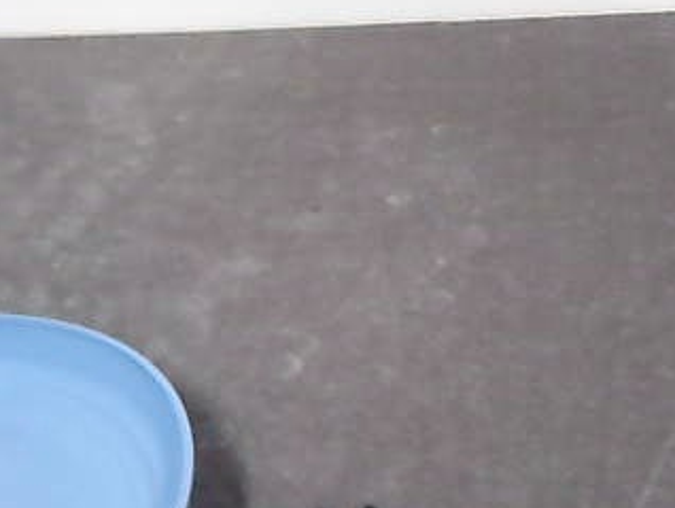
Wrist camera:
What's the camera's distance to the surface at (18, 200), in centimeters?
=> 49.6 centimeters
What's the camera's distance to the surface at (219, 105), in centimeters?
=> 59.4 centimeters
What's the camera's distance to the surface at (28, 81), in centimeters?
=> 65.6 centimeters
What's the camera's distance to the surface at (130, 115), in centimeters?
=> 59.1 centimeters
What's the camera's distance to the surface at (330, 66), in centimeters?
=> 63.7 centimeters
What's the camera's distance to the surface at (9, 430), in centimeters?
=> 33.3 centimeters
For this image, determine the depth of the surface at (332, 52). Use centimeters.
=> 66.3 centimeters
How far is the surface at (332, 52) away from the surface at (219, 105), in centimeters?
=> 10.8 centimeters
